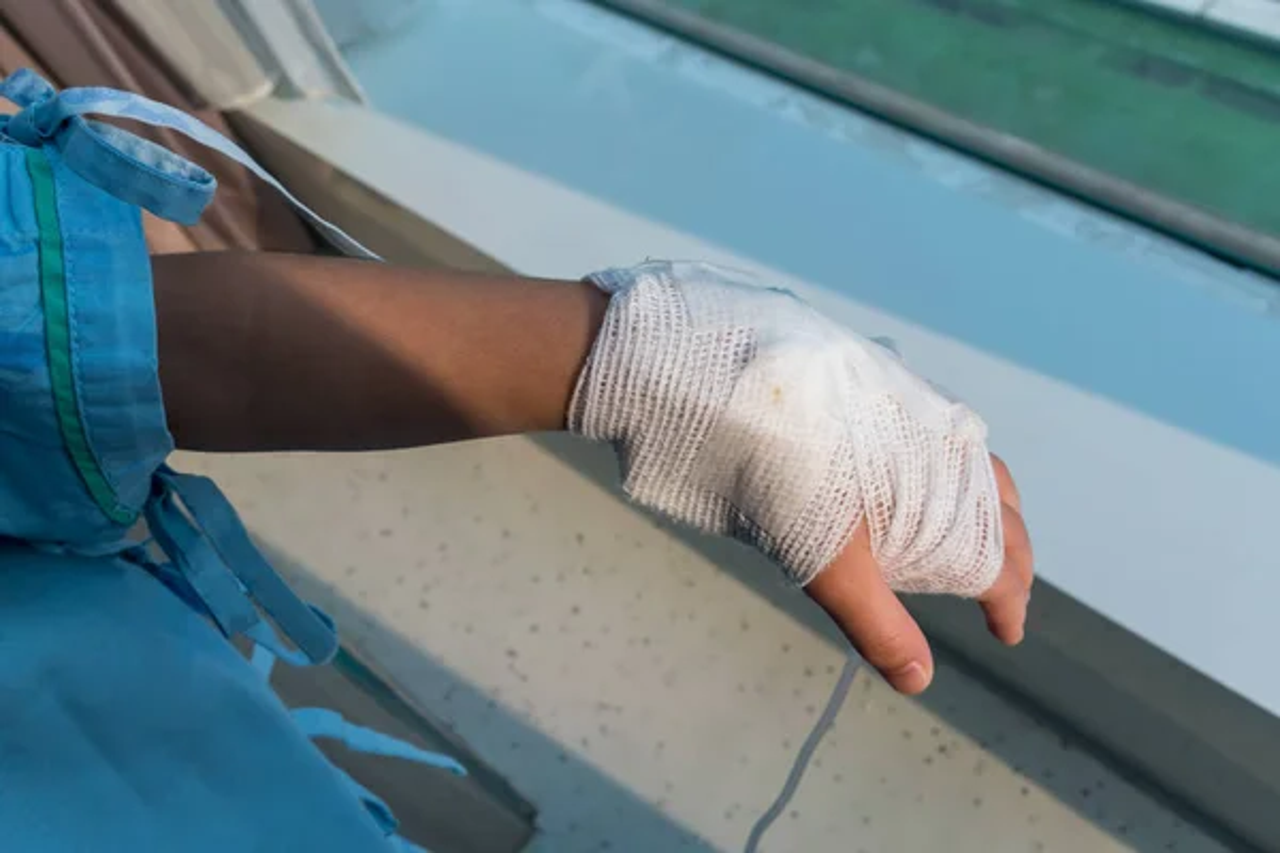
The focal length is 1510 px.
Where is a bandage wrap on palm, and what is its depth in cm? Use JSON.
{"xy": [786, 429], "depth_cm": 39.0}
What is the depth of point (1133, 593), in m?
0.54
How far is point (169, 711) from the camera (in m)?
0.39
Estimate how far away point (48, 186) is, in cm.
35.3
